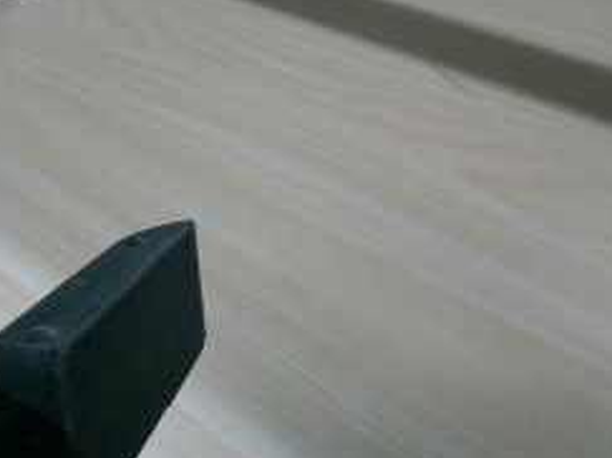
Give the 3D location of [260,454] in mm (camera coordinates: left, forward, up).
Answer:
(12, 166, -66)

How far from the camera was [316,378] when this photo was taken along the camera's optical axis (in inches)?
6.98

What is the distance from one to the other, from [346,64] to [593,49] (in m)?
0.129

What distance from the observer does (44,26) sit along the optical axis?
0.346m

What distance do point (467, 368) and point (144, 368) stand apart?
0.393ft

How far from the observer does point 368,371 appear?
0.175 m

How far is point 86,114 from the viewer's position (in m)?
0.285

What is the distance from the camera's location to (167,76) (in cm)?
29.5

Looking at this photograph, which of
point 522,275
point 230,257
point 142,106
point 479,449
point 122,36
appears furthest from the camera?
point 122,36

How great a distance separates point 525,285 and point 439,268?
0.101 ft

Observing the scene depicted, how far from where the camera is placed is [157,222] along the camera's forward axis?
231 millimetres

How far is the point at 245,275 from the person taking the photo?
0.207 metres

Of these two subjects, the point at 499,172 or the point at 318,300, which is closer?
the point at 318,300

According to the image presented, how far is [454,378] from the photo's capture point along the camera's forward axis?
0.169m

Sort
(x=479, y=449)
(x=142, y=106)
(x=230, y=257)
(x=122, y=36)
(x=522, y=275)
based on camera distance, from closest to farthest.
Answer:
(x=479, y=449), (x=522, y=275), (x=230, y=257), (x=142, y=106), (x=122, y=36)

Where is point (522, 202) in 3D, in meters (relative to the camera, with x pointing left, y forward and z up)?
(-0.085, 0.206, 0.010)

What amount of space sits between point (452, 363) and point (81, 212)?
162 millimetres

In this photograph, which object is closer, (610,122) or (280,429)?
(280,429)

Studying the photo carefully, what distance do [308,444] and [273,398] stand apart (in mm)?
19

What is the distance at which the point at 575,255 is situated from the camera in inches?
7.39

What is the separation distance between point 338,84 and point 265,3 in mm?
97

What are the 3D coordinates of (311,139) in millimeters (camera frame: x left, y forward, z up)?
(-3, 248, 40)

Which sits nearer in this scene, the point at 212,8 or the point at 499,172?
the point at 499,172
